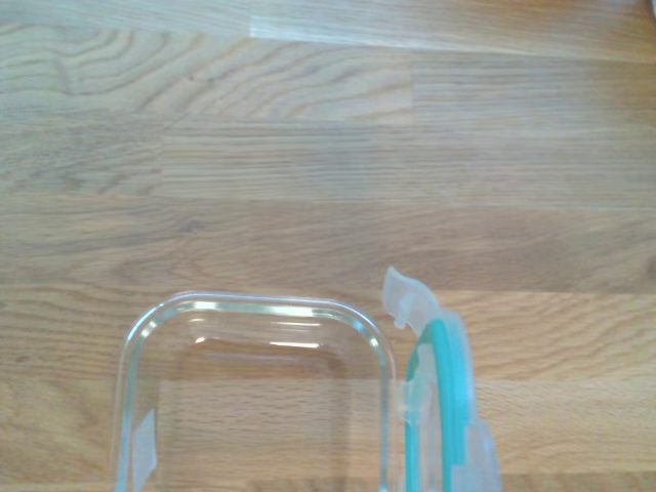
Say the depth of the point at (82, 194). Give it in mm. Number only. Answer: 344
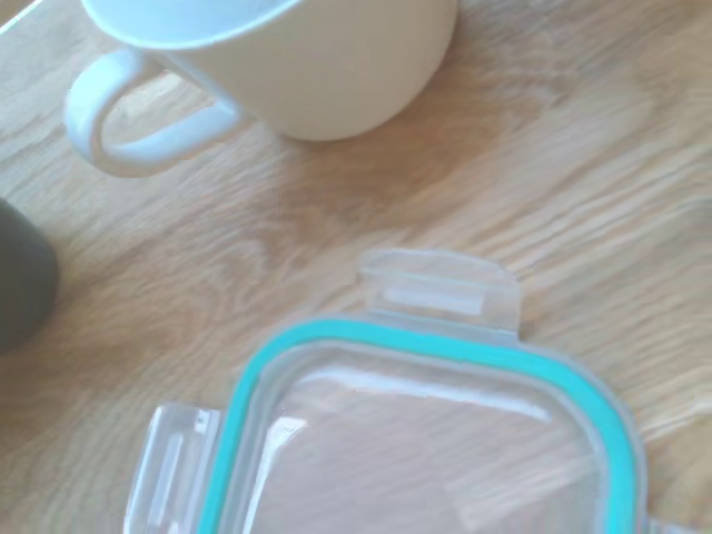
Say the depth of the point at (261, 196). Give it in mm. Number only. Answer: 249
